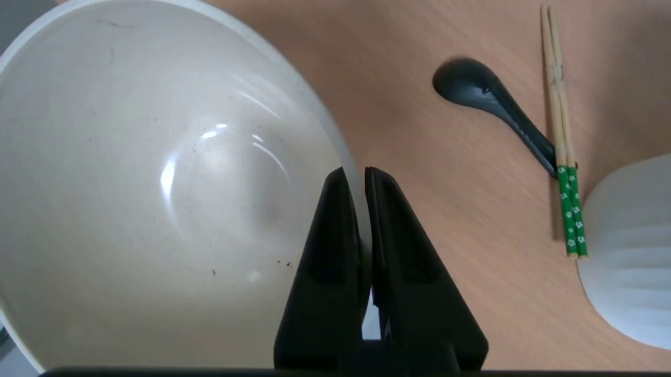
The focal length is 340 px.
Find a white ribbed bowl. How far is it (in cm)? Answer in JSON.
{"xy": [634, 261], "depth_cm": 22.4}
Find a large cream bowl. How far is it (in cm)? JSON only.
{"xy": [157, 179], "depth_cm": 16.4}
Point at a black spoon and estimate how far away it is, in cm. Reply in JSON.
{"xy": [493, 94], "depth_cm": 26.8}
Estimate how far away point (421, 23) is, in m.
0.31
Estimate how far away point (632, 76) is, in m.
0.31
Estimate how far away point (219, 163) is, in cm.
16.4
